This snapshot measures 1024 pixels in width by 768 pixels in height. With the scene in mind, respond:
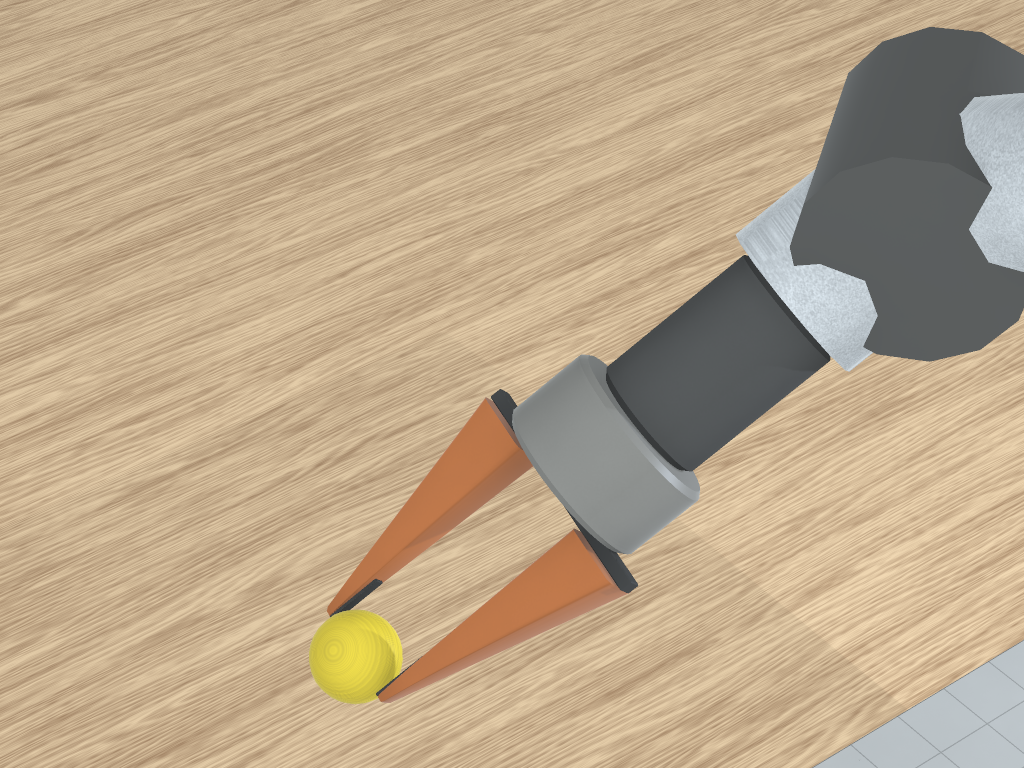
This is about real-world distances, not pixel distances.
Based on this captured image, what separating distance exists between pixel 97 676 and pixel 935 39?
1.839 metres

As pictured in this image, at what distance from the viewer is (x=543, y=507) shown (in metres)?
2.735

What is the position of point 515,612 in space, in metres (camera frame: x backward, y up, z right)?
(-0.899, -0.093, 0.001)

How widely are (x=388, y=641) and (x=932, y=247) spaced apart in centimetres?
27.9

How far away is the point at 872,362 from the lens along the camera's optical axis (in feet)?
9.627

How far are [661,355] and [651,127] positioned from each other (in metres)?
2.587

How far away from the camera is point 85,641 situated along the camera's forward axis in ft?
8.485

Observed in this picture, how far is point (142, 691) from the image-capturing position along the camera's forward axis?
2517 millimetres

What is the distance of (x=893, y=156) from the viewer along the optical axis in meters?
0.816

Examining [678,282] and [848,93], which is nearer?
[848,93]

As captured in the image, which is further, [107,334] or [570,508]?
[107,334]

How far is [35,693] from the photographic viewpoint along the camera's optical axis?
8.276ft

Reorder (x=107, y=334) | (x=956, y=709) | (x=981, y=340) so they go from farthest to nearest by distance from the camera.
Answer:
(x=107, y=334)
(x=956, y=709)
(x=981, y=340)

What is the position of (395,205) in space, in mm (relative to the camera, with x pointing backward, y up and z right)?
(-3294, 266, -174)

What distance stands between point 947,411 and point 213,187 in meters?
1.186

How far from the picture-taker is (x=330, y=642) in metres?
0.921

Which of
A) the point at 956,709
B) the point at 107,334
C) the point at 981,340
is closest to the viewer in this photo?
the point at 981,340

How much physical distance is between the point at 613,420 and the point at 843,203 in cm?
12.4

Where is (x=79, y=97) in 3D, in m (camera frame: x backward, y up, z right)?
(-3.596, 0.466, -0.704)

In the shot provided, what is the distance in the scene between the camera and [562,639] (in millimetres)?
2550

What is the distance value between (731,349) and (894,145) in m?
0.105

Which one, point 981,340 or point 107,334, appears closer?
point 981,340

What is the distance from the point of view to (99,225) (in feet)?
10.796
